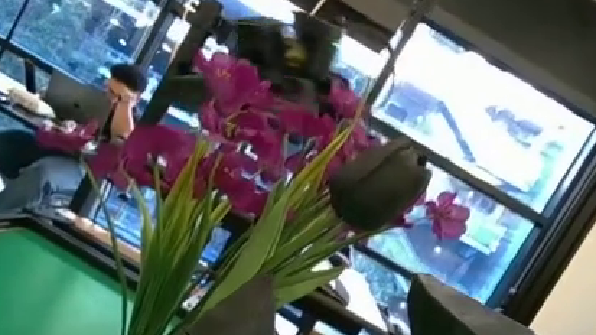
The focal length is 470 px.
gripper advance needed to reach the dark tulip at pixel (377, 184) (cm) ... 10.8
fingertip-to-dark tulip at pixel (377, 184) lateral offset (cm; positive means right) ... 2.5
